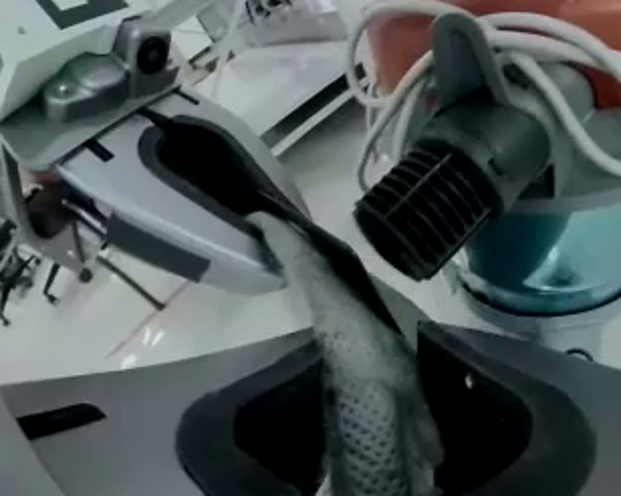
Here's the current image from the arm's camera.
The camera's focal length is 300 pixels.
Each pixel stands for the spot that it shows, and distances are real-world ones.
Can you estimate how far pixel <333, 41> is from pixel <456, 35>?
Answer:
127.5 centimetres
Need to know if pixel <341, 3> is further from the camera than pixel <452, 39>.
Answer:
Yes
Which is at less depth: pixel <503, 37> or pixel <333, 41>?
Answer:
Pixel <503, 37>
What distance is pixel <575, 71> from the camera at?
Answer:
8.9 centimetres
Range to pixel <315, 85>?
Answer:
85.1 centimetres
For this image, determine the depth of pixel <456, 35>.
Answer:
9.4 centimetres
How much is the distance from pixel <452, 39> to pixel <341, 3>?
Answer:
71.7 centimetres
